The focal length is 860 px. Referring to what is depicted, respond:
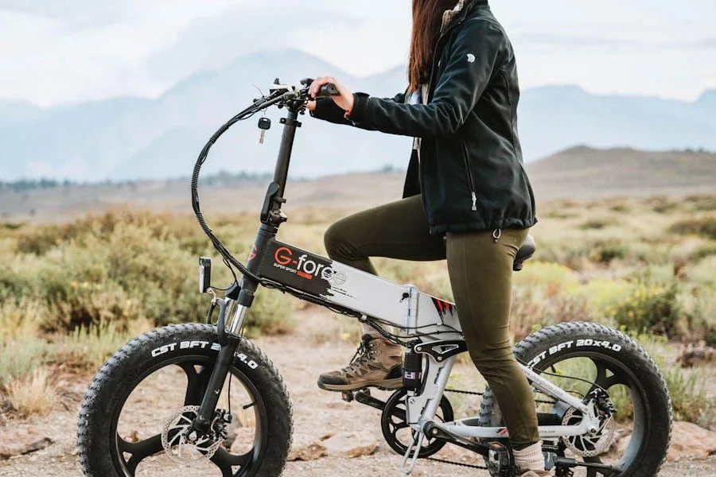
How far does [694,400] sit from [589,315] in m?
3.37

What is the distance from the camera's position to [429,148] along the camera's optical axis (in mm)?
3535

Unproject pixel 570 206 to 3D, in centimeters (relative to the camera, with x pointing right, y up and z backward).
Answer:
(1209, 183, -4872)

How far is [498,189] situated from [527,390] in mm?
934

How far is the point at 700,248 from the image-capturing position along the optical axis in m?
20.8

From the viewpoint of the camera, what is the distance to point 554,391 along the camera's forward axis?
161 inches

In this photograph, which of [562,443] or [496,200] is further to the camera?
[562,443]

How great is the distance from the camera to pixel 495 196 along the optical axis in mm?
3457

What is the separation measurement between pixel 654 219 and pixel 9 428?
31208 millimetres

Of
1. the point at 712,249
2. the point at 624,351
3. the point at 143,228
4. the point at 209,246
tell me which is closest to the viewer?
the point at 624,351

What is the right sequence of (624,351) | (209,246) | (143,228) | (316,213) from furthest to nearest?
(316,213) → (209,246) → (143,228) → (624,351)

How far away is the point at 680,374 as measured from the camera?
19.9 feet

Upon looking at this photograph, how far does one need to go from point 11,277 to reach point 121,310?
203 centimetres

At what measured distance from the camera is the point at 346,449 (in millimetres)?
5051

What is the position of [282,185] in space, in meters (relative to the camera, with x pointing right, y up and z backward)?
(-0.31, 0.22, -3.55)

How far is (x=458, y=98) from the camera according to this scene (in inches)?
128

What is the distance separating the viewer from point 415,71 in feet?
11.9

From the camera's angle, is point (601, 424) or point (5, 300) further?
point (5, 300)

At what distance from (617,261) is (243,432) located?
14.2 meters

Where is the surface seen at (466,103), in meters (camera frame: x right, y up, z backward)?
(0.41, 0.51, -3.27)

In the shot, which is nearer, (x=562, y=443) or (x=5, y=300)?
(x=562, y=443)

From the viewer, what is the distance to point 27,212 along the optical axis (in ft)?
184

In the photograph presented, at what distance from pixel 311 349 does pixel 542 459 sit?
481 centimetres
